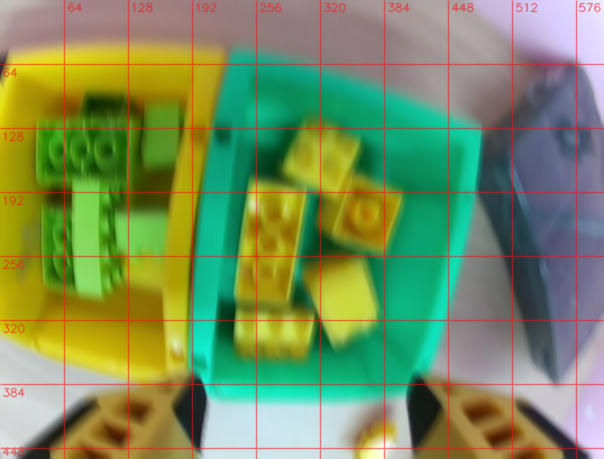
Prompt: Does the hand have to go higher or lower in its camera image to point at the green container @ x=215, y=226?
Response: up

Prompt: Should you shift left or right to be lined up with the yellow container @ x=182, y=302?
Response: left

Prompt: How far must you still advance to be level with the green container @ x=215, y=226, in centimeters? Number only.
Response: 4.3

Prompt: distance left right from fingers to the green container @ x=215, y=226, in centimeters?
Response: left 3.4

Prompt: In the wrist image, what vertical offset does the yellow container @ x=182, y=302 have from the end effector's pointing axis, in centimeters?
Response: up 0.9

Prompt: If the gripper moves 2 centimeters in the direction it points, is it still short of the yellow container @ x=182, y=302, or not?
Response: yep

